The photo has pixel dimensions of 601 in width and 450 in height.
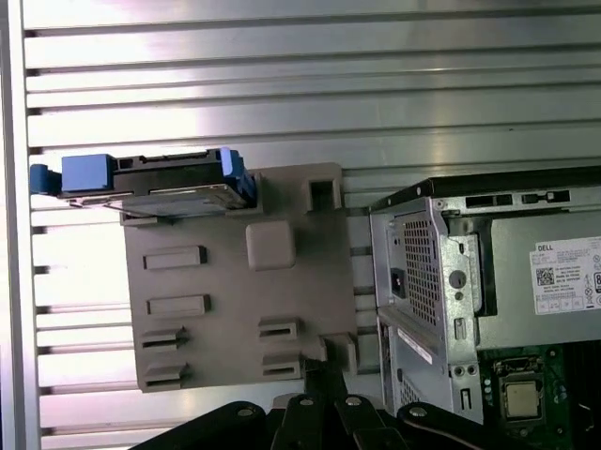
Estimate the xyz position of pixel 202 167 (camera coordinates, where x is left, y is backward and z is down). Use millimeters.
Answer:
(58, -217, -36)

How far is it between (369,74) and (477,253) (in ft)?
0.81

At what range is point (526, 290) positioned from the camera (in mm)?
215

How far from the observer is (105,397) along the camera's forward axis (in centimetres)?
36.1

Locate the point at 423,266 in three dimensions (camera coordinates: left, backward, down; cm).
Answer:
(-8.9, -26.7, 2.7)

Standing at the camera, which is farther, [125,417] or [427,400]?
[125,417]

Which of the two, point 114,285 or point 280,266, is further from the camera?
point 114,285

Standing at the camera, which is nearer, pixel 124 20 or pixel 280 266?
pixel 280 266

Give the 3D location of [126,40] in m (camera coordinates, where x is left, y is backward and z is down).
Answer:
(0.176, -0.370, -0.191)

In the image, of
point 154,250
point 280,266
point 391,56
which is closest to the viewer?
point 280,266

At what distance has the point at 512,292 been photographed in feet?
0.71

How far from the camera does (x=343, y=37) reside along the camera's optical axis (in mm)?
376

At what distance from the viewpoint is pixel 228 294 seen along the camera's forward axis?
360 mm

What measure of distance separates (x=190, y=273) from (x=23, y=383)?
19.7cm

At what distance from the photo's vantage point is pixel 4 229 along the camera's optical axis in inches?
14.28

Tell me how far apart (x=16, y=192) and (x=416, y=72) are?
42.0cm

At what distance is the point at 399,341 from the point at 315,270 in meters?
0.11

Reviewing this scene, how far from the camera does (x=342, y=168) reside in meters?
0.37

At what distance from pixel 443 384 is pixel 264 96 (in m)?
0.30

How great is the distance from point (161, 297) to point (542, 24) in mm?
476

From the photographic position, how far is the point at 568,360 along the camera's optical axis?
1.162 feet

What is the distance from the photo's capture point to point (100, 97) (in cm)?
36.9

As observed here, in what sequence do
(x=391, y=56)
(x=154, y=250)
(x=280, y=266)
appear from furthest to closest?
(x=391, y=56), (x=154, y=250), (x=280, y=266)
